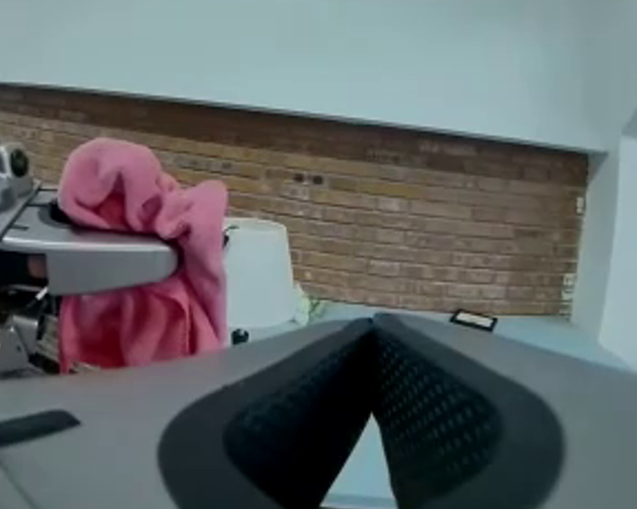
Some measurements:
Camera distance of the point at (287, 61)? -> 96.9 centimetres
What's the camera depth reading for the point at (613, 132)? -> 81.5 centimetres
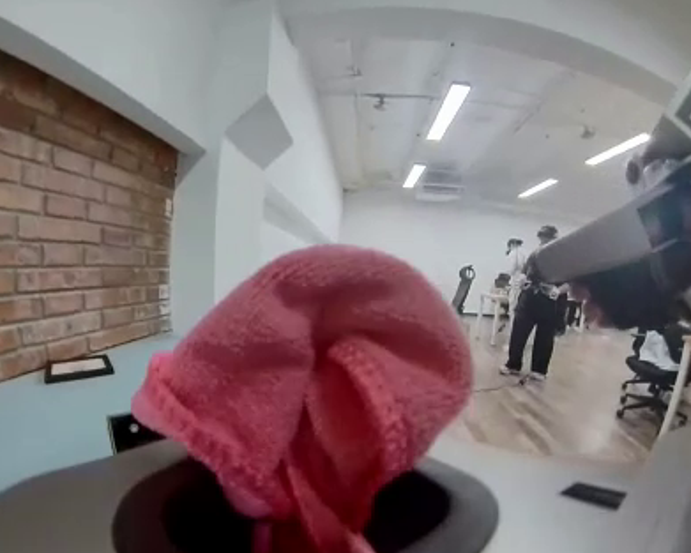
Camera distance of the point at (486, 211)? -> 517.8 centimetres
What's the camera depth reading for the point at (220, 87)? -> 76.6 centimetres
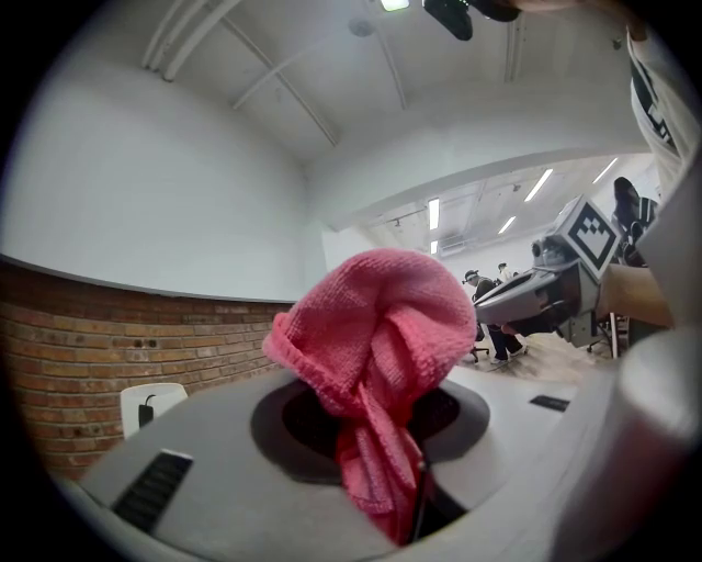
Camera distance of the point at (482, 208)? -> 323.9 centimetres
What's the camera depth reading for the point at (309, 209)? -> 159.3 centimetres
